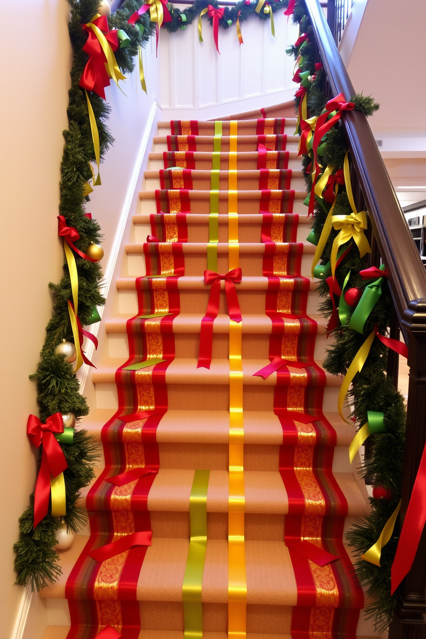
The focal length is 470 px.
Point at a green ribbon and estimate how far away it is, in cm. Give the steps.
Location: (366, 304)
Edges: (354, 330), (384, 264)
Span in pixels = √((384 − 354)² + (330 − 264)²) = 72 px
Physical span ≈ 21.8 cm
Distance = focal length × physical span ÷ span in pixels = 470 × 21.8 ÷ 72 = 142.3 cm
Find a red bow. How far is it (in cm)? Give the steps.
Location: (322, 132)
Edges: (308, 213), (339, 93)
Span in pixels = √((339 − 308)² + (213 − 93)²) = 124 px
Physical span ≈ 45.5 cm
Distance = focal length × physical span ÷ span in pixels = 470 × 45.5 ÷ 124 = 172.5 cm
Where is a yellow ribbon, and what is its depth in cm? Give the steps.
Location: (349, 225)
Edges: (333, 276), (347, 152)
Span in pixels = √((347 − 333)² + (276 − 152)²) = 125 px
Physical span ≈ 42.6 cm
Distance = focal length × physical span ÷ span in pixels = 470 × 42.6 ÷ 125 = 160.2 cm
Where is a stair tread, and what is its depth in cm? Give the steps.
Location: (216, 571)
Edges: (62, 569), (348, 551)
Span in pixels = √((348 − 62)² + (569 − 551)²) = 287 px
Physical span ≈ 90.1 cm
Distance = focal length × physical span ÷ span in pixels = 470 × 90.1 ÷ 287 = 147.6 cm
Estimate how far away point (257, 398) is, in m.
1.922
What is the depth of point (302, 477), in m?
1.731
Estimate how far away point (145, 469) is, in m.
1.769
